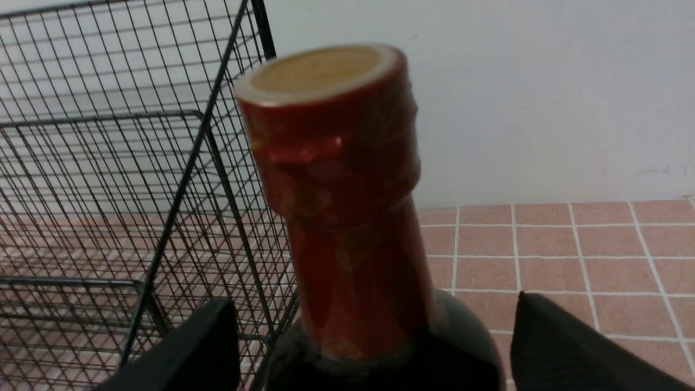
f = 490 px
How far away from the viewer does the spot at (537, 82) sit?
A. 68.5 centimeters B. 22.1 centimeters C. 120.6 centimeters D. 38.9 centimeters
D. 38.9 centimeters
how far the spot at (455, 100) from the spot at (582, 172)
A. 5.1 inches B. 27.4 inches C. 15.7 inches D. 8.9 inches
A. 5.1 inches
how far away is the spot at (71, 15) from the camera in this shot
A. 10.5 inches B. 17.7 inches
B. 17.7 inches
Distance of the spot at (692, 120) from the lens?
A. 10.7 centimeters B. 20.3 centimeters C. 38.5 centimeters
C. 38.5 centimeters
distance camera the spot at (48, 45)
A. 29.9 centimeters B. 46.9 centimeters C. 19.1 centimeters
B. 46.9 centimeters
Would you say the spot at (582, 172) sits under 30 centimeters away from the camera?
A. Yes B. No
B. No
